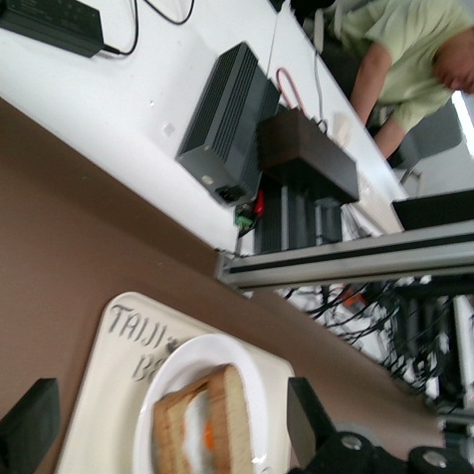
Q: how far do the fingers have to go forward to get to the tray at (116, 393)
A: 0.218 m.
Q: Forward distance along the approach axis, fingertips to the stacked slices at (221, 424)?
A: 0.223 m.
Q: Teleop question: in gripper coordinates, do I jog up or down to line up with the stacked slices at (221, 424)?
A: Down.
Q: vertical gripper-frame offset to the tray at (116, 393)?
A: Down by 0.115 m.
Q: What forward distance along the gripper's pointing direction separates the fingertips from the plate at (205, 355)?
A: 0.298 m.
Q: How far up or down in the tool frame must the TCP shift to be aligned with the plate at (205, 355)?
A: Down by 0.107 m.
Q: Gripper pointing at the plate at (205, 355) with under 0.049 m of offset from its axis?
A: No.
